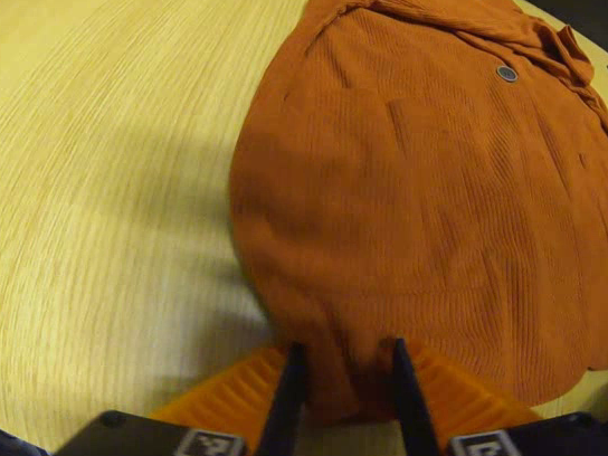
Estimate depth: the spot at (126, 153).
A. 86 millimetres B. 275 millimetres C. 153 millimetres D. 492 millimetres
C.
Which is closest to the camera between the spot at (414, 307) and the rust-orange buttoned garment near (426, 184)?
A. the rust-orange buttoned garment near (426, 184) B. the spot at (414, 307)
B.
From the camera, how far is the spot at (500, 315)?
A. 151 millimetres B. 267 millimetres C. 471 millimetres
A.
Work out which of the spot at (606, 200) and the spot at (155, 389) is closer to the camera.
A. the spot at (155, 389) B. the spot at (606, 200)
A.
